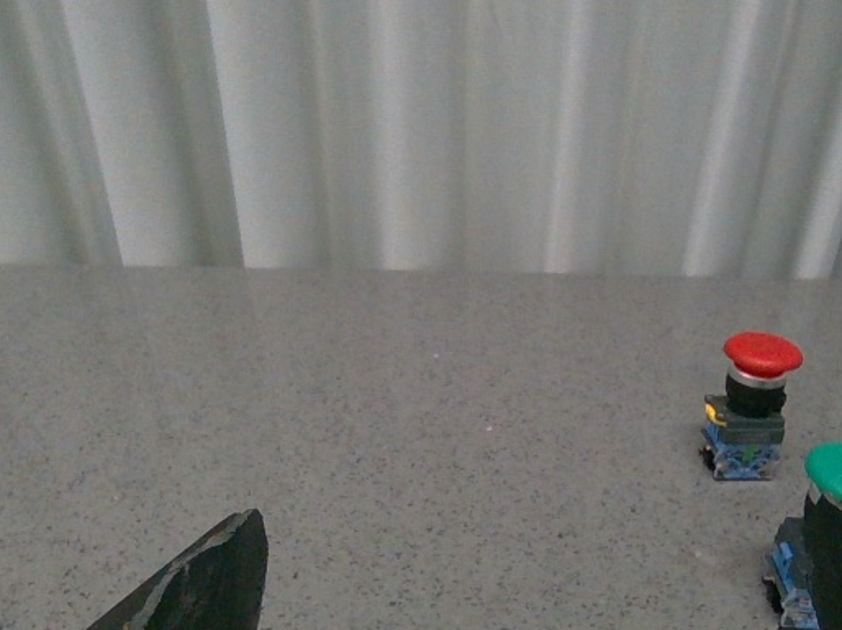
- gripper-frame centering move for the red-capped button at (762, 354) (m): 0.142 right / 0.084 down
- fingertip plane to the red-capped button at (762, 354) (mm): 216
